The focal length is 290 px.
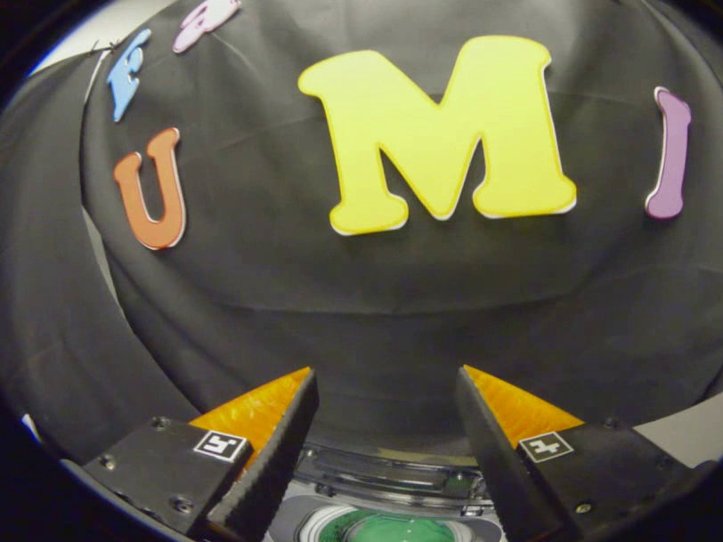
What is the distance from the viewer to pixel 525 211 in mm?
342

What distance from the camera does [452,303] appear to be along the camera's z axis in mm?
450

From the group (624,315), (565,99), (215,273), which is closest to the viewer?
(565,99)

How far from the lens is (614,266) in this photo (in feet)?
1.147

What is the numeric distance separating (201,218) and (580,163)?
687 millimetres

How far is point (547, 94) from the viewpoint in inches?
10.11

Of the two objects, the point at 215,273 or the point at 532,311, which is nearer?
the point at 532,311

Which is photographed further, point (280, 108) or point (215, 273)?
point (215, 273)

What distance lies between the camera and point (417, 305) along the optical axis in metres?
0.469

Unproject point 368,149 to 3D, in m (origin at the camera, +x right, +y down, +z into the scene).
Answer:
(0.006, -0.195, 0.368)

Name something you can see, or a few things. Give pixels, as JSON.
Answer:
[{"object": "green garment", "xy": [398, 537]}, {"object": "washing machine", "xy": [385, 493]}]

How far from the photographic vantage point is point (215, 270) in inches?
21.95

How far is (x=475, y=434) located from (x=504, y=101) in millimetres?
422

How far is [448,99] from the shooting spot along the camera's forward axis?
30.8 centimetres

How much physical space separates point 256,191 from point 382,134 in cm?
23.9

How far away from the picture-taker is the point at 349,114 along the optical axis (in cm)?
35.0

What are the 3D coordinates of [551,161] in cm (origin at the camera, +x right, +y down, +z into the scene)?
(25.9, -17.5, 30.5)

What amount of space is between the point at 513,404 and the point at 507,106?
39.9cm
